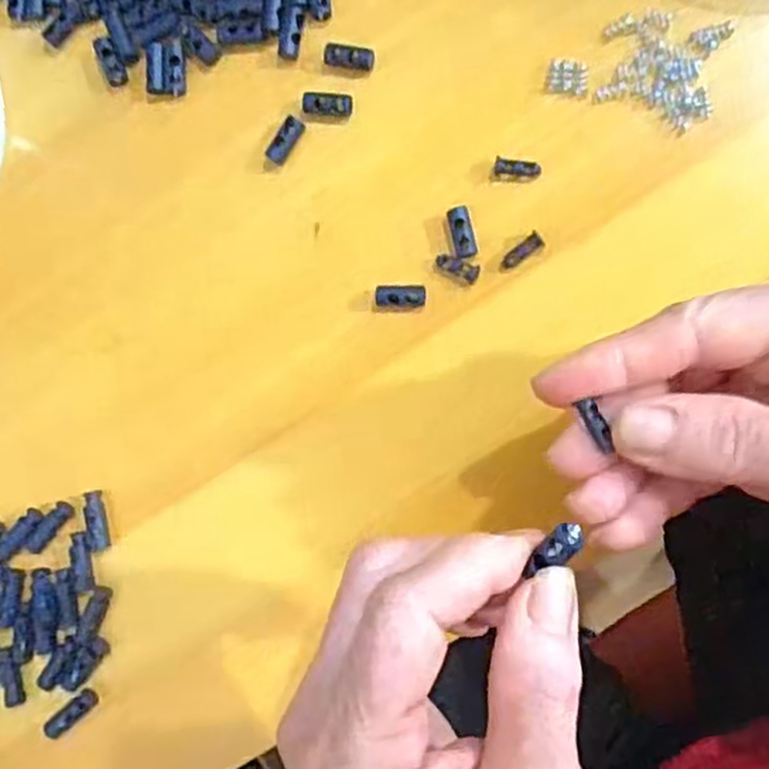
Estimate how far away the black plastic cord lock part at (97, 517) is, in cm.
32.4
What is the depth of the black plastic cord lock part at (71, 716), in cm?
32.4
